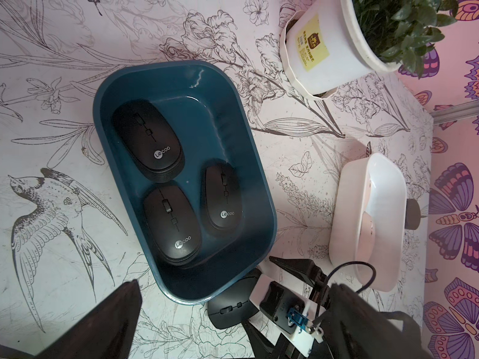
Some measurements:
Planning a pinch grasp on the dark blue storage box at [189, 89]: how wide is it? 165 mm
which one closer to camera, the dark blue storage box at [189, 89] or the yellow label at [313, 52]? the dark blue storage box
